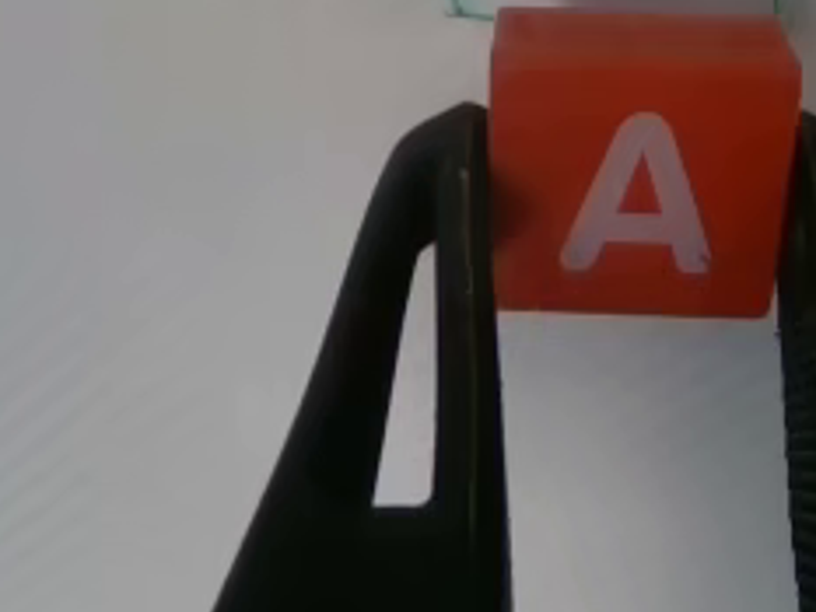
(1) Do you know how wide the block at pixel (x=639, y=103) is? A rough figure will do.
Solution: 29 millimetres
